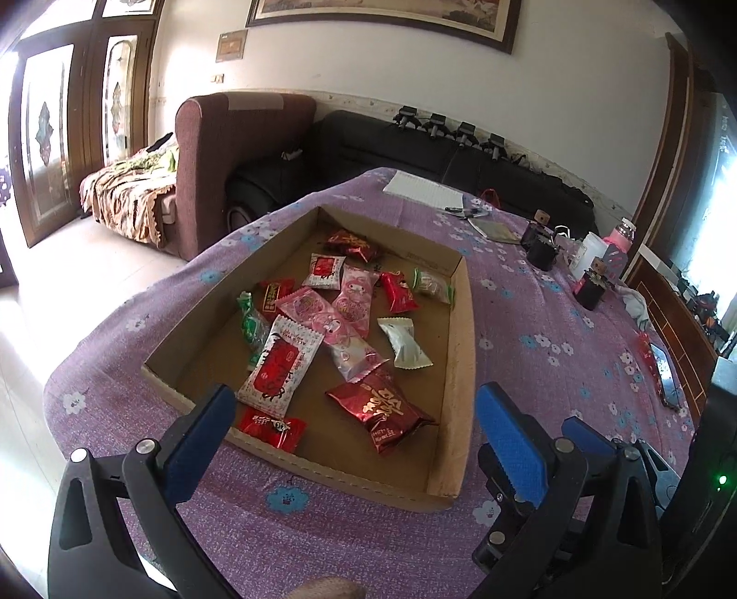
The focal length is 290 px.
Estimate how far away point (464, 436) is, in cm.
15.7
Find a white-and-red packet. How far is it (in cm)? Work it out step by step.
Location: (279, 364)
Opposite edges: (260, 357), (302, 378)
Apparent size = √((302 - 260)² + (378 - 357)²) = 47 px
Actual size ≈ 3.3 cm
Distance from the camera = focal length · actual size / apparent size = 290 · 3.3 / 47 = 20.4 cm
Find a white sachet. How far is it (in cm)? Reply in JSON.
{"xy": [406, 343], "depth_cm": 22.7}
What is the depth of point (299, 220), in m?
0.321
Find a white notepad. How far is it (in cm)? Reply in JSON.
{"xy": [424, 189], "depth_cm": 64.4}
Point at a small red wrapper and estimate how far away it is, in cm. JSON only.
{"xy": [272, 429], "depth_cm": 15.5}
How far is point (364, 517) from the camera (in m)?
0.136
